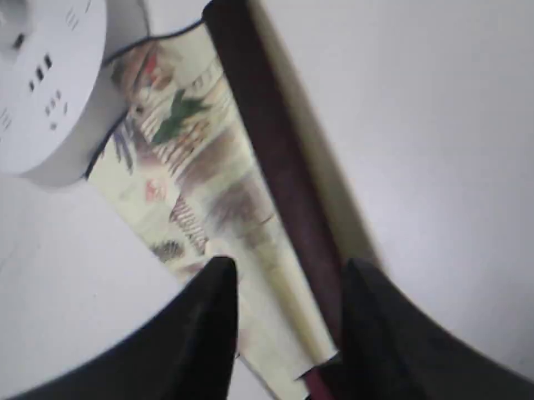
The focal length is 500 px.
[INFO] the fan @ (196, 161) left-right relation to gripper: left
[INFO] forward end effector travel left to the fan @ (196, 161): 137 millimeters
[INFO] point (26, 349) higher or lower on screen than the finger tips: lower
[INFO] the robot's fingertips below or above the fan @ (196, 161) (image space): below
